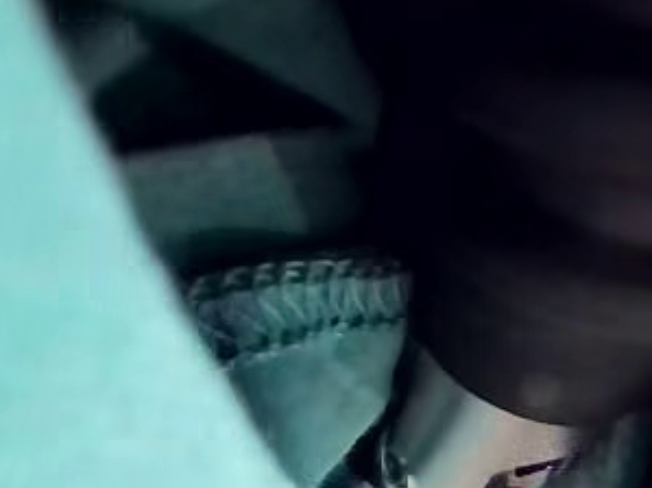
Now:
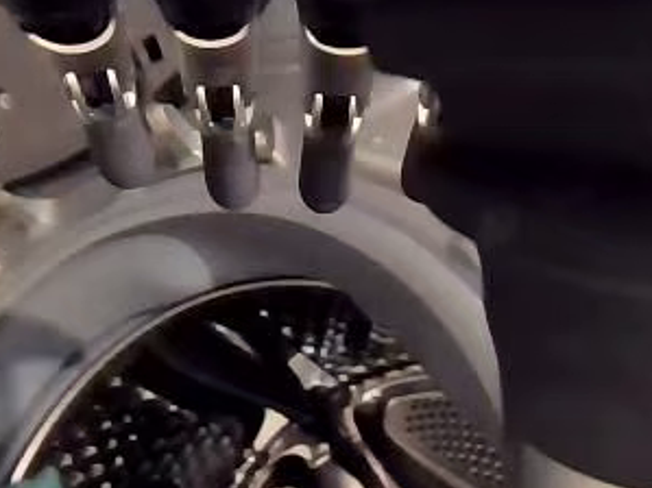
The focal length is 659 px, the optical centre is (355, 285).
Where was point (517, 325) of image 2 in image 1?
on the gripper
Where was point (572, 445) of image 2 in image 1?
on the gripper
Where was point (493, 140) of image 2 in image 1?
on the gripper
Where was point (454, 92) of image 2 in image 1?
on the gripper
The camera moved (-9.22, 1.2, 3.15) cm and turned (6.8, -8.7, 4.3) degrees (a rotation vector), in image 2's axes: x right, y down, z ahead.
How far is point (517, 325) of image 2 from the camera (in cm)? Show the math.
In image 1: it moves with the camera, so can't triangulate
Depth ≈ 6.9 cm
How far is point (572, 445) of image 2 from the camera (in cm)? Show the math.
In image 1: it moves with the camera, so can't triangulate
Depth ≈ 6.9 cm
